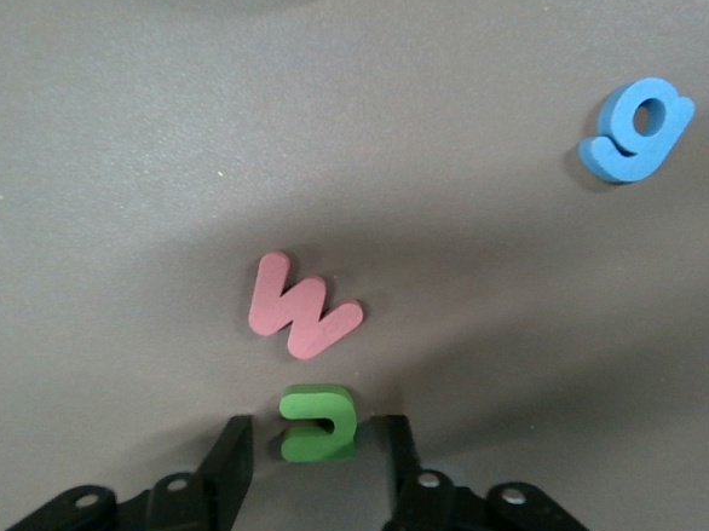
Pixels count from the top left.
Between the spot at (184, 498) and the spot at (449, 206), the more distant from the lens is the spot at (449, 206).
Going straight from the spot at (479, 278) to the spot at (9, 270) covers fifteen centimetres.
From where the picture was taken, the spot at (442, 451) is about sixteen centimetres away.
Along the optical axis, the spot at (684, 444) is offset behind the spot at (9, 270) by three centimetres.
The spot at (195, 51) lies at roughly fourteen centimetres from the camera.
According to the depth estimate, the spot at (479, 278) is fifteen centimetres from the camera.
